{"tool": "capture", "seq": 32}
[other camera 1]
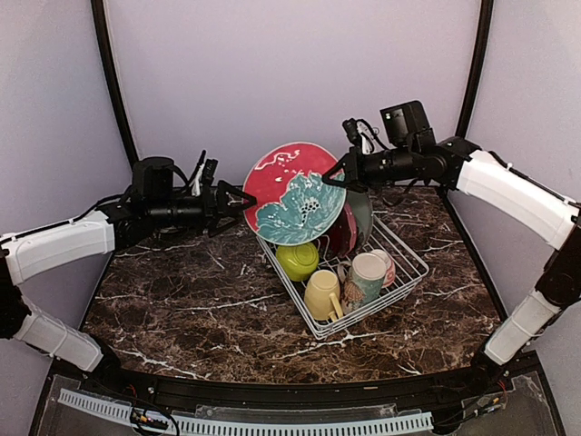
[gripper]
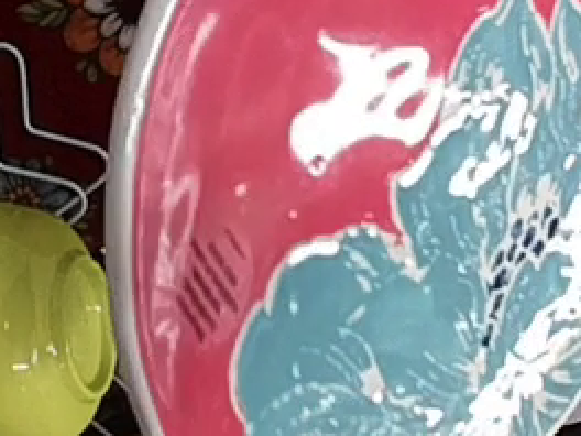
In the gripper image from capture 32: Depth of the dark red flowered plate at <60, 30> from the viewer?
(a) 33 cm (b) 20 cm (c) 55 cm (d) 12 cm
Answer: a
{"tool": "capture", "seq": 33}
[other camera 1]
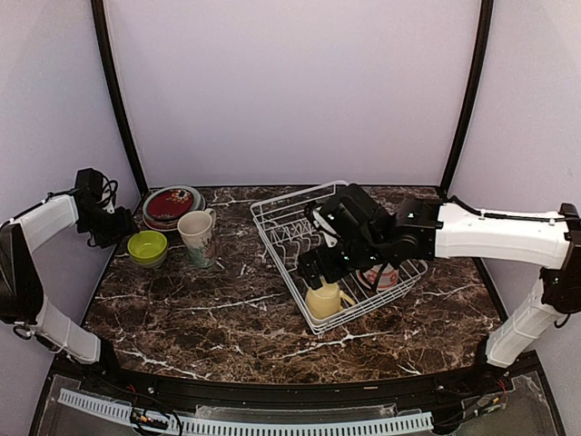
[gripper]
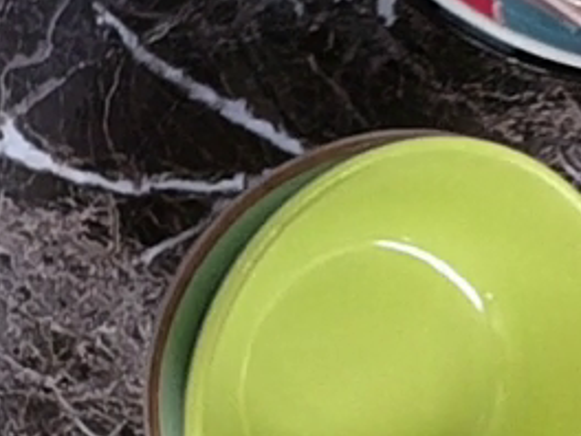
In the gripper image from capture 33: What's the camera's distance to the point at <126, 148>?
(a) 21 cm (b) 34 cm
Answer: a
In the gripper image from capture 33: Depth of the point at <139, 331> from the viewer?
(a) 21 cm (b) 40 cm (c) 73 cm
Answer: a
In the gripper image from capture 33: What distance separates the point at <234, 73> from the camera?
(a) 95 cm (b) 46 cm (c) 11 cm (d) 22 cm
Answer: d
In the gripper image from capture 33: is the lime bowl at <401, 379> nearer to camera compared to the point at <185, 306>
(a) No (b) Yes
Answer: a
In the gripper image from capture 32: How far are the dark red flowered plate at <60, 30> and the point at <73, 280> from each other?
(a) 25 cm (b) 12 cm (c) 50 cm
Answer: b
